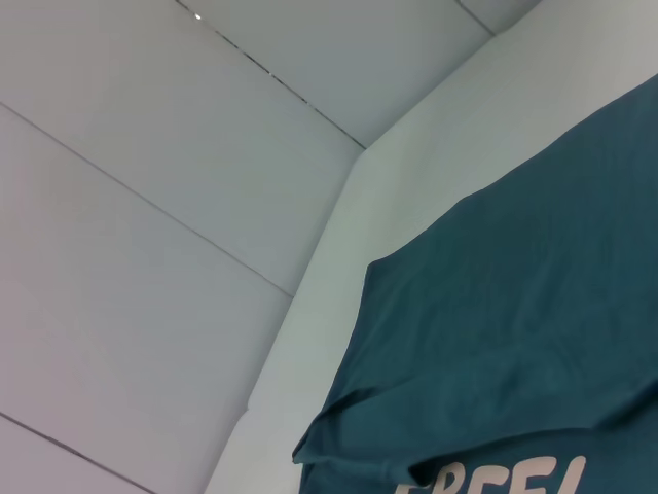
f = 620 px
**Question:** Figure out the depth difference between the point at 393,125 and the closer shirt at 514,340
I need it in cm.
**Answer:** 69.4

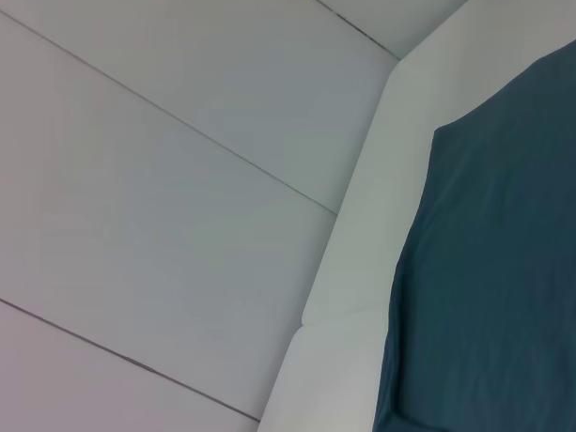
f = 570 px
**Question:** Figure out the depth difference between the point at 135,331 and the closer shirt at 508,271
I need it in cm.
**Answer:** 30.7

